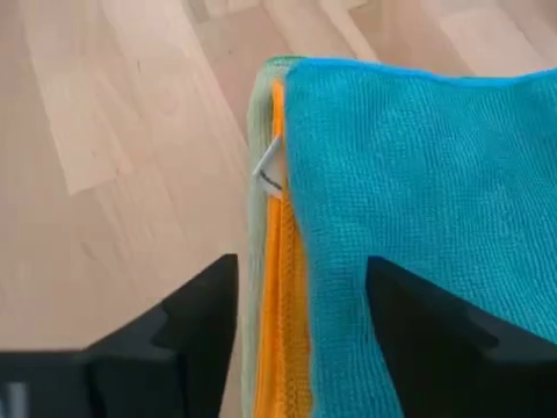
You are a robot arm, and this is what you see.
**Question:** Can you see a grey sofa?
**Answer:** no

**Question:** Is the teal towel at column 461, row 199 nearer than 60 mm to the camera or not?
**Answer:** no

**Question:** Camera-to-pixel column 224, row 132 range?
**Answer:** 207 mm

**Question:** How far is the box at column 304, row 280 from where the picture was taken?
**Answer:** I can't spot any box.

